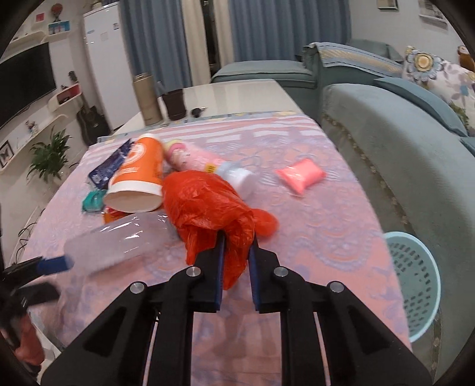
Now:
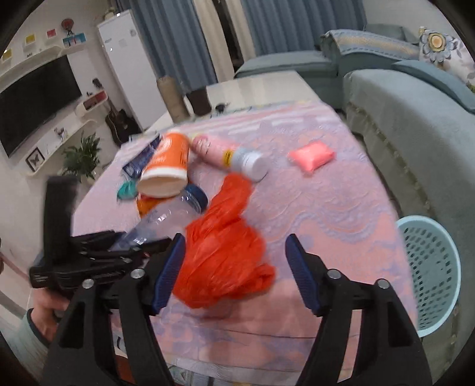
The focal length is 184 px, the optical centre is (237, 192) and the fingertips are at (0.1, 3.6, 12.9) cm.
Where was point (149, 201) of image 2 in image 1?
[118, 216]
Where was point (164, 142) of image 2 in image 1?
[136, 148]
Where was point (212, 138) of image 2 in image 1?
[192, 148]
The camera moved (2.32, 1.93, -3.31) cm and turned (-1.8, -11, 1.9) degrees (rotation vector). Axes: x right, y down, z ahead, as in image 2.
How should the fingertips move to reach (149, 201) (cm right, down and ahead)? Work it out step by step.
Same point in image 1: (118, 216)
Lens distortion: too large to triangulate
Depth by eye ≈ 29.6 cm
Right of the camera ≈ -15.4 cm
Down from the camera ≈ 1.5 cm
From the fingertips = (right, down, depth) − fingertips = (-15.4, 1.5, 29.6) − (0.1, 3.6, 12.9) = (-15.5, -2.1, 16.7) cm
If I closed now, would that point be between the fingertips? no
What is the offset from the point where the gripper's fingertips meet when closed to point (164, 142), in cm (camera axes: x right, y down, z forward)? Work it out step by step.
Same point in image 1: (136, 148)
Lens distortion: too large to triangulate
Depth by eye ≈ 29.1 cm
Right of the camera ≈ -12.7 cm
Down from the camera ≈ -8.8 cm
From the fingertips = (right, down, depth) − fingertips = (-12.7, -8.8, 29.1) − (0.1, 3.6, 12.9) = (-12.8, -12.4, 16.2) cm
If I closed now, would that point be between the fingertips? no
